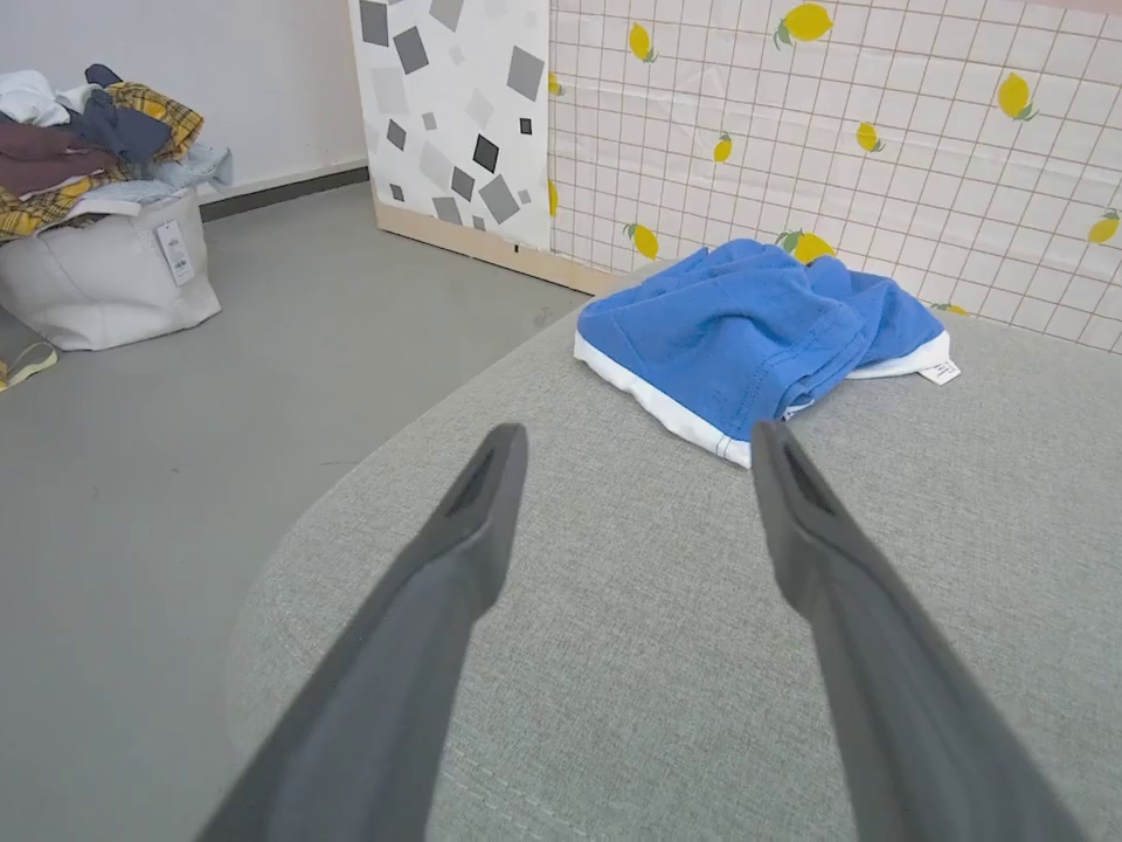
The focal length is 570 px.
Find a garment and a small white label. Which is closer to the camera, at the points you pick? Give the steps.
Garment: pixel (739, 335), depth ~ 31.2 cm
Small white label: pixel (167, 232), depth ~ 98.4 cm
Comparison: 31.2 < 98.4
Closer to the camera: garment
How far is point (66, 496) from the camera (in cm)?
75.4
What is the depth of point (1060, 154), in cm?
76.7
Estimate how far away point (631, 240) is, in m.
1.15
